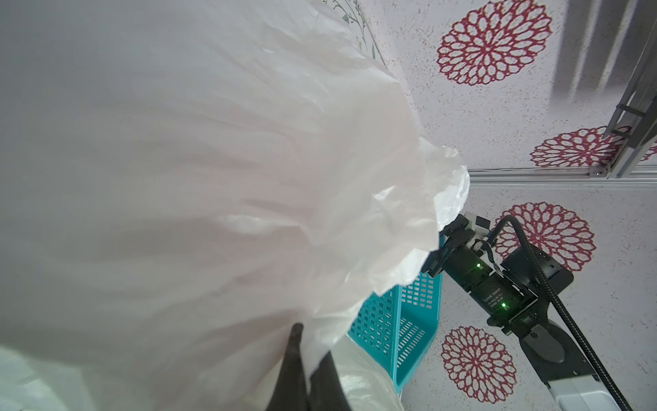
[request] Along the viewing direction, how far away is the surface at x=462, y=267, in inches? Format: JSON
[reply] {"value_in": 15}
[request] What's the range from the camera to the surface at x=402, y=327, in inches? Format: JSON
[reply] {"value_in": 19}
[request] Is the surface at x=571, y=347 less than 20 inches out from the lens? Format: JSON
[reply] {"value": true}
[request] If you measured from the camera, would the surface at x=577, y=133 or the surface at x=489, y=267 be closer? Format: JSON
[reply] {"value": "surface at x=489, y=267"}
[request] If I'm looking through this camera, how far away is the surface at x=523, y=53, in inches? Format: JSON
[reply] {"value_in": 17}
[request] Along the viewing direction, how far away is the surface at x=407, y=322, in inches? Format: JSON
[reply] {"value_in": 19}
